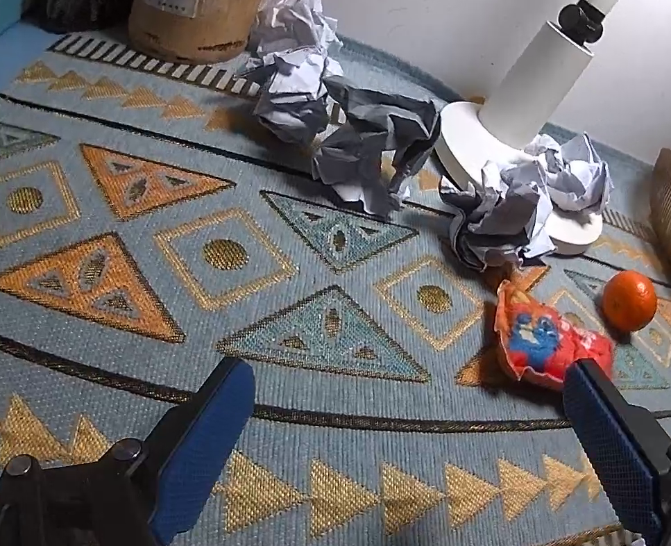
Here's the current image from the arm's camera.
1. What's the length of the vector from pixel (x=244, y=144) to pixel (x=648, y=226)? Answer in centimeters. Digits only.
42.2
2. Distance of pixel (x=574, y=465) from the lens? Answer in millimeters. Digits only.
167
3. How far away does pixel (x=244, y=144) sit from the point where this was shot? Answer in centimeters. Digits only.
22.5
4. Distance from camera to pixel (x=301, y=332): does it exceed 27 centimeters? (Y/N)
N
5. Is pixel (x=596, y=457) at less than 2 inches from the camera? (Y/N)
N
